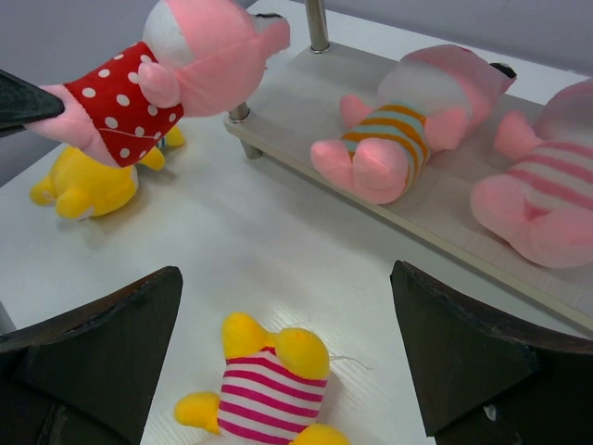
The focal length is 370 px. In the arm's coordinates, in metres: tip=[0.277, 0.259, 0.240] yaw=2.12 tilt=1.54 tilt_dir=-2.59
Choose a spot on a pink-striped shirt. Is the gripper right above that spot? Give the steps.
Pink-striped shirt: pixel (269, 403)
Spot straight below the gripper: (340, 397)
Gap right in the image ≈ -0.045 m
Gap up in the image ≈ -0.017 m
Image right, in the arm's axes = (cos(yaw), sin(yaw)) = (cos(2.12), sin(2.12)) = (-0.522, 0.853)
Image up, in the arm's axes = (-sin(yaw), cos(yaw)) = (-0.853, -0.522)
Move = gap right × image right + gap up × image up = -0.045 × (-0.522, 0.853) + (-0.017) × (-0.853, -0.522) = (0.038, -0.030) m
Target = tip + move = (0.277, 0.259) + (0.038, -0.030) = (0.315, 0.229) m
Length of the move = √(0.038² + (-0.030)²) = 0.048 m
Lined up (within 0.02 m)? 0.048 ≥ 0.02, so no
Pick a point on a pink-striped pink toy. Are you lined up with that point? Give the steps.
Pink-striped pink toy: pixel (536, 206)
Spot straight below the gripper: (340, 397)
Gap right in the image ≈ 0.154 m
Gap up in the image ≈ 0.085 m
Image right, in the arm's axes = (cos(yaw), sin(yaw)) = (cos(2.12), sin(2.12)) = (-0.522, 0.853)
Image up, in the arm's axes = (-sin(yaw), cos(yaw)) = (-0.853, -0.522)
Move = gap right × image right + gap up × image up = 0.154 × (-0.522, 0.853) + 0.085 × (-0.853, -0.522) = (-0.153, 0.087) m
Target = tip + move = (0.277, 0.259) + (-0.153, 0.087) = (0.124, 0.346) m
Length of the move = √((-0.153)² + 0.087²) = 0.176 m
Lined up (within 0.02 m)? 0.176 ≥ 0.02, so no
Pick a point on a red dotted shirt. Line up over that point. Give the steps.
Red dotted shirt: pixel (131, 124)
Spot straight below the gripper: (340, 397)
Gap right in the image ≈ -0.118 m
Gap up in the image ≈ 0.141 m
Image right, in the arm's axes = (cos(yaw), sin(yaw)) = (cos(2.12), sin(2.12)) = (-0.522, 0.853)
Image up, in the arm's axes = (-sin(yaw), cos(yaw)) = (-0.853, -0.522)
Move = gap right × image right + gap up × image up = -0.118 × (-0.522, 0.853) + 0.141 × (-0.853, -0.522) = (-0.059, -0.174) m
Target = tip + move = (0.277, 0.259) + (-0.059, -0.174) = (0.218, 0.085) m
Length of the move = √((-0.059)² + (-0.174)²) = 0.184 m
Already lined up (within 0.02 m)? 0.184 ≥ 0.02, so no
